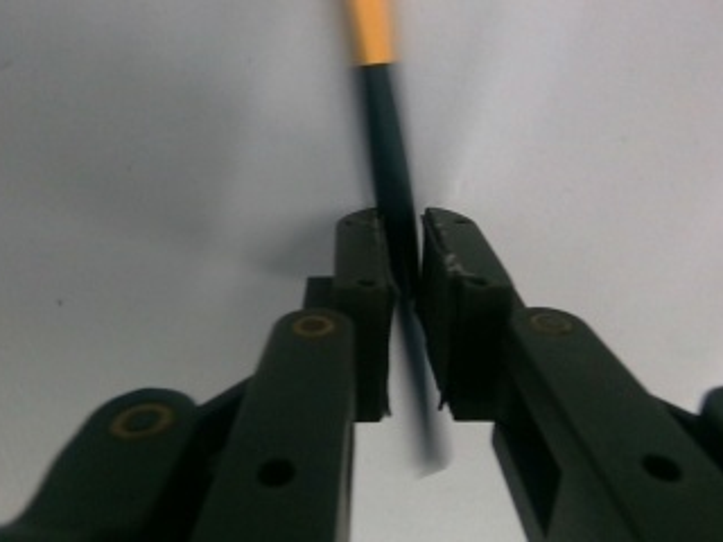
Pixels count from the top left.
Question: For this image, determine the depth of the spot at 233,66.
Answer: Approximately 8.5 centimetres

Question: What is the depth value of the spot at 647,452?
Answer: Approximately 4.9 centimetres

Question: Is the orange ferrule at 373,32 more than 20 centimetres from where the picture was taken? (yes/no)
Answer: No

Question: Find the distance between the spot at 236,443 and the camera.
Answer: Approximately 5.1 centimetres

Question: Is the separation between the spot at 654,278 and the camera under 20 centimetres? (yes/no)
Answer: Yes

